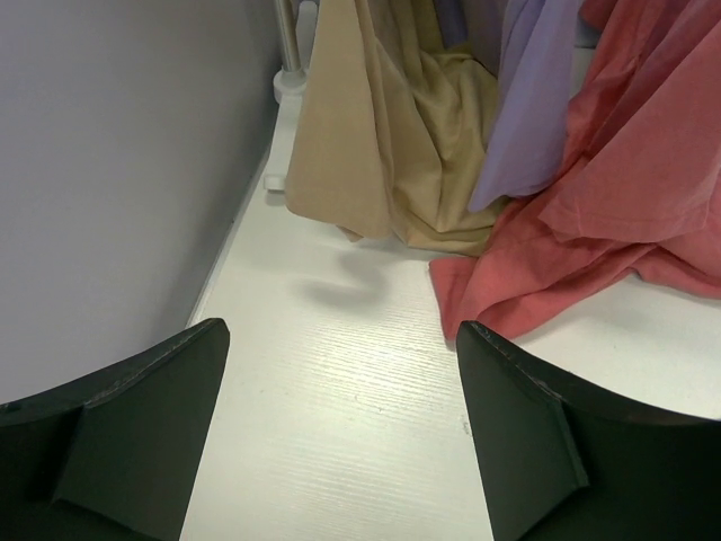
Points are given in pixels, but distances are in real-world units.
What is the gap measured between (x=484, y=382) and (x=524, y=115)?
0.261 m

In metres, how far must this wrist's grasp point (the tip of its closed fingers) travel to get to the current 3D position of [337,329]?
0.286

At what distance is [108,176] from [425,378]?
0.318 meters

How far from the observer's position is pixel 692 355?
1.285ft

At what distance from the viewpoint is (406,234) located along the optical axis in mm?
440

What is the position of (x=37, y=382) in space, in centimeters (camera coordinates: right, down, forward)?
(-23.3, 7.7, 31.8)

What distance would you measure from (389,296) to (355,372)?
3.33 inches

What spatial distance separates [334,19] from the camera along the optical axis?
10.13 inches

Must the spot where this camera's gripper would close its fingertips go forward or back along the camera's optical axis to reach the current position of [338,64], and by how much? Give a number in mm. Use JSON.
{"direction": "forward", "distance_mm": 126}

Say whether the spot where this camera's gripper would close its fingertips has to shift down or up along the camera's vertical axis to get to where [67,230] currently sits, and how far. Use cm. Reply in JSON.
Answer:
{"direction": "up", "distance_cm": 5.1}

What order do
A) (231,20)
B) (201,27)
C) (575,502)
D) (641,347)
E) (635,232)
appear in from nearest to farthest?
(575,502) → (635,232) → (641,347) → (201,27) → (231,20)

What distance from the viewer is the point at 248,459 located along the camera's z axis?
15.01 inches

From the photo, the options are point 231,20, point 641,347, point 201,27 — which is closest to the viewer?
point 641,347

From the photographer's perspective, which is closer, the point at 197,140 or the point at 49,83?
the point at 49,83

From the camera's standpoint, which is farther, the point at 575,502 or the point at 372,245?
the point at 372,245

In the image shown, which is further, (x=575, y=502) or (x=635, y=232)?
(x=635, y=232)

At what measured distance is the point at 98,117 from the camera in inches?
13.06

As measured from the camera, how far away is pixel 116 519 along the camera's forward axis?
8.1 centimetres

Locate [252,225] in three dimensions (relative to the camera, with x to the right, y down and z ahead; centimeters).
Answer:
(-11.8, -5.9, 50.5)

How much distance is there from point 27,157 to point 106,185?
69 mm

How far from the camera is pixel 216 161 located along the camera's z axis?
1.654 feet

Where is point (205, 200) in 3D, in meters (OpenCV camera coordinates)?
(-0.169, -0.086, 0.493)

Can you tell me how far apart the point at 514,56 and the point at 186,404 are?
10.80 inches

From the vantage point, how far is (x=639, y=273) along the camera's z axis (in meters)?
0.429

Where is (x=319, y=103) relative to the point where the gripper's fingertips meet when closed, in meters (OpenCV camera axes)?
(-0.019, -0.133, 0.143)

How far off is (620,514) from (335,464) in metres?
0.338

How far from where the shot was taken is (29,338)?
1.005 feet
